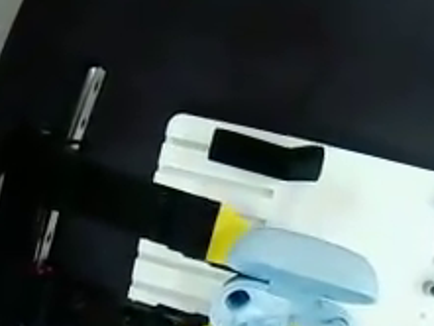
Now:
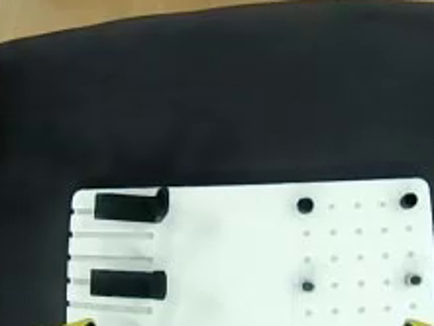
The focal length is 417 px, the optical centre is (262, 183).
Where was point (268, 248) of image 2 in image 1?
[401, 238]
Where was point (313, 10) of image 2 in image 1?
out of view
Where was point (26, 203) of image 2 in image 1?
[95, 111]
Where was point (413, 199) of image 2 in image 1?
out of view
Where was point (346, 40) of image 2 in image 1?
out of view
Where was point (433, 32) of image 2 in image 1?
out of view
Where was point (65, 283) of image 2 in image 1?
hidden
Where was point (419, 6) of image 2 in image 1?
out of view
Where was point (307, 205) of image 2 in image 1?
out of view
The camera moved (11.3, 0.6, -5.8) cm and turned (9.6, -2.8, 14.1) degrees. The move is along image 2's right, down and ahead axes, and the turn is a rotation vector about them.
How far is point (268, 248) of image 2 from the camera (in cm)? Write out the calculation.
Match in image 1: (401, 238)
Lens distortion: too large to triangulate
Estimated depth ≈ 31.1 cm
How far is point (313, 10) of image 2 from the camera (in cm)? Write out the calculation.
Match in image 1: out of view, so can't triangulate
Estimated depth ≈ 37.0 cm
